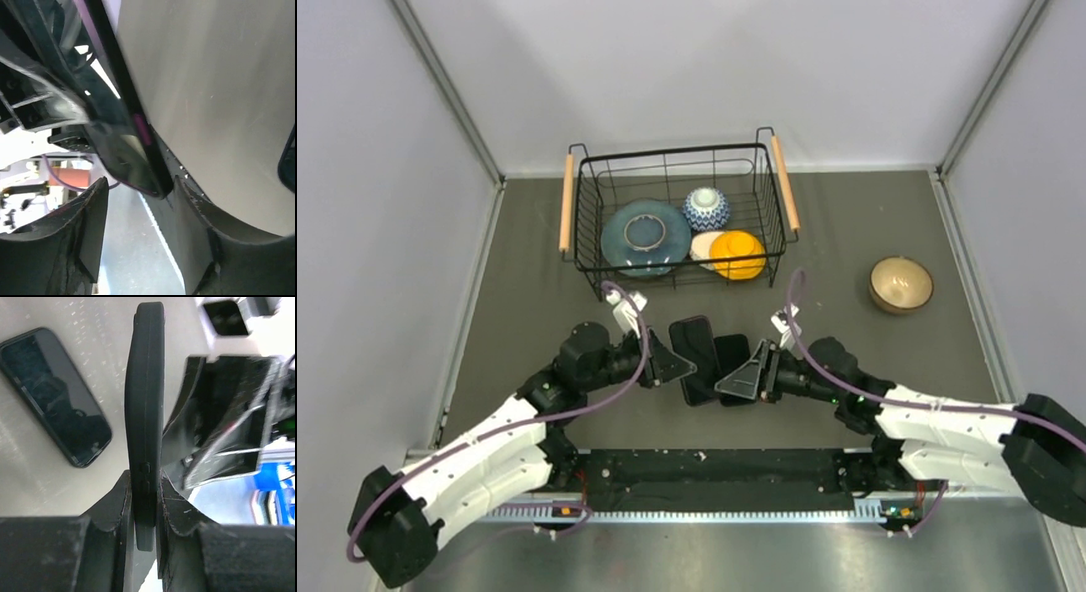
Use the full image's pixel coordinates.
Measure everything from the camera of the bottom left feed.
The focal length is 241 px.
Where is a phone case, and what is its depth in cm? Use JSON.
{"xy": [146, 388], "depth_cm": 7.7}
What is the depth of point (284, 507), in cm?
82.5
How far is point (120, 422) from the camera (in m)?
0.350
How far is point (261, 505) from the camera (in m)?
0.791
